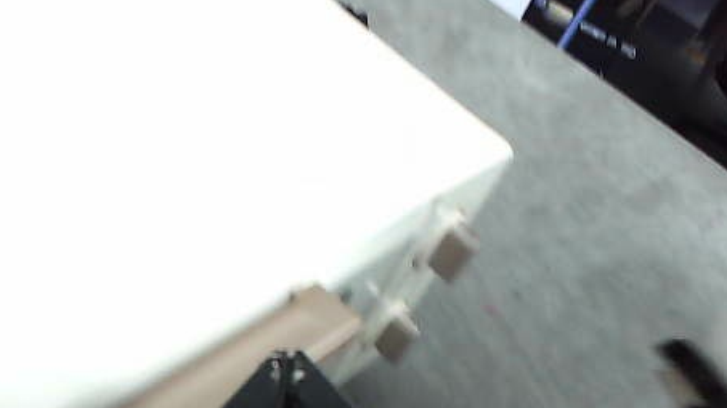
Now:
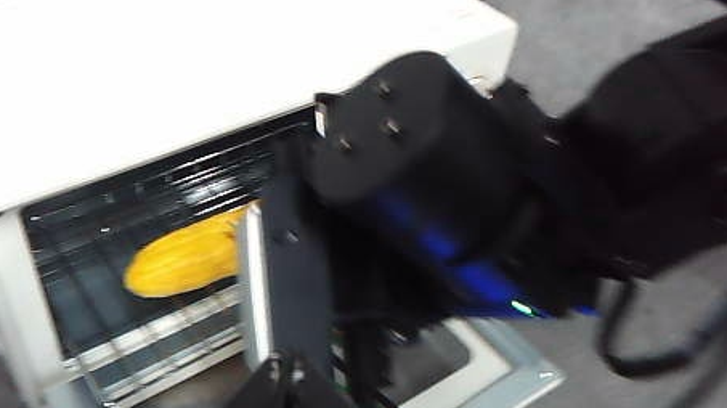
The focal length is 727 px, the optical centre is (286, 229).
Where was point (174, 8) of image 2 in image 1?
[42, 95]
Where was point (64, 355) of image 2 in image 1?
out of view
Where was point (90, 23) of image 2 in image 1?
out of view
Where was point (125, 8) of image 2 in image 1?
out of view
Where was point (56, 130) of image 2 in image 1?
out of view
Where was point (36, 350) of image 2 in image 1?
out of view
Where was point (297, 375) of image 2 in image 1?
on the gripper
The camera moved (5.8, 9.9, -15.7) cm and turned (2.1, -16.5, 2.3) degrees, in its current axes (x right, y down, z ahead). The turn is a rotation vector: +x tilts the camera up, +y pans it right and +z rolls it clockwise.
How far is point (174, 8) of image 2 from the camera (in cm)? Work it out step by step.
Same point in image 1: (42, 95)
Lens distortion: small
Without the rotation = (42, 95) rotated by (-2.1, 16.5, -2.3) degrees = (256, 134)
Disparity in y = 134 - 8 = 126 px
Pixels from centre = 134 - 229 = -95 px
Depth = (focal length * move down - pixels from centre * move ahead) / disparity = (727 * 9.9 - (-95) * (-15.7)) / 126 = (7197.3 - 1491.5) / 126 = 5705.8 / 126 = 45.3 cm
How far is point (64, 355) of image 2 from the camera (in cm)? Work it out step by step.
Same point in image 1: out of view, so can't triangulate
Depth: about 44.7 cm
